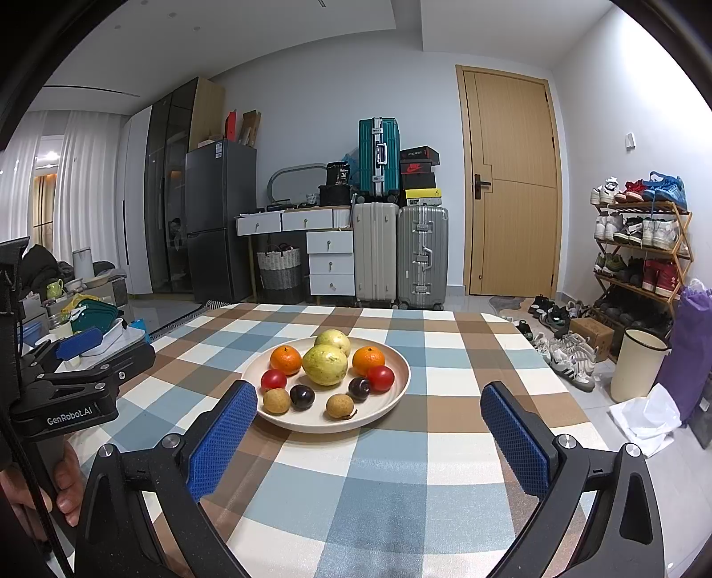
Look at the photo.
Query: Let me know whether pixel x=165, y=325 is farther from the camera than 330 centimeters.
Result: no
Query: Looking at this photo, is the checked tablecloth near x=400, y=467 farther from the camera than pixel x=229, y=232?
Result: no
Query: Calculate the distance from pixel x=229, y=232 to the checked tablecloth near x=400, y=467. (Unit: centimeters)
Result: ~238.0 centimeters
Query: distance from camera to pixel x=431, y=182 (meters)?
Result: ~1.957 meters
